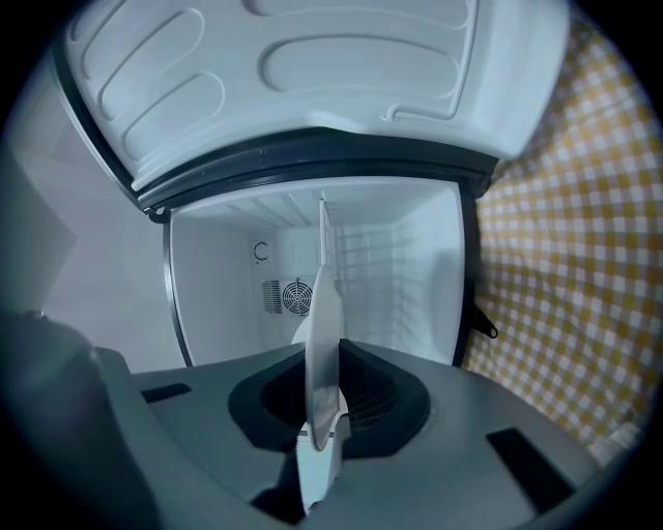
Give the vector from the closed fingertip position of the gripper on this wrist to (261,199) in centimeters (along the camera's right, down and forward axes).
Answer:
(-8.3, -13.8, 7.8)

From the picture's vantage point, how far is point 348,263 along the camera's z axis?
0.375 m

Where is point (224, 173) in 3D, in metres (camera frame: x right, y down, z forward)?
(-0.102, -0.088, 0.120)

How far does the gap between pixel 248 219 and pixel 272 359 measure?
262 millimetres

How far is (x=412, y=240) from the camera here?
10.98 inches

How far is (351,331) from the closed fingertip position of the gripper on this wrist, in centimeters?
30.9

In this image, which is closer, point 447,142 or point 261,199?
point 447,142

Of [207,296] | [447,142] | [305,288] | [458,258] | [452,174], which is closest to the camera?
[447,142]

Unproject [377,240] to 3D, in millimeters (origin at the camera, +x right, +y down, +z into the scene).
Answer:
(110, -59, 366)

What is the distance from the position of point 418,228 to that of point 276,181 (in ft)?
0.776

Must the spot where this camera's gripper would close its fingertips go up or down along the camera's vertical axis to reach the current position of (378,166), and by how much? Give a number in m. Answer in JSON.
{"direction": "up", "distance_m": 0.145}

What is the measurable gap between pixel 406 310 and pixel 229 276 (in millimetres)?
399

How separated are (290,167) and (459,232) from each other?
203 millimetres

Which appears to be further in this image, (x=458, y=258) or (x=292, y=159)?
(x=458, y=258)

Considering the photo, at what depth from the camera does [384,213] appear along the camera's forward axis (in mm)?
276

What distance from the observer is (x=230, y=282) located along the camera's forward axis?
0.316 m

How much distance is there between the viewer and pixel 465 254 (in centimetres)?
16.0

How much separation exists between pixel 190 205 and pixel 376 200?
0.273 meters

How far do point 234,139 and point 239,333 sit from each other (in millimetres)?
382

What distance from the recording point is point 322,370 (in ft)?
0.283

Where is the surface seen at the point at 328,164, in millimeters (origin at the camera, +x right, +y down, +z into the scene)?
(-3, -92, 128)

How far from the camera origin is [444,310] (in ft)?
0.631

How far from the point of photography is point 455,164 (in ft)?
0.374

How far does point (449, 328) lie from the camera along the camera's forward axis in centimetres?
18.0

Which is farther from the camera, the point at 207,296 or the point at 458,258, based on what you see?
the point at 207,296

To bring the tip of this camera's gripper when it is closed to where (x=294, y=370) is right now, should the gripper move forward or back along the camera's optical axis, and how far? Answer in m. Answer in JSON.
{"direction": "back", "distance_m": 0.038}

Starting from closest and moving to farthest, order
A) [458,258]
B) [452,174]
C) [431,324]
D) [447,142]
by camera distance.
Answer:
[447,142] → [452,174] → [458,258] → [431,324]
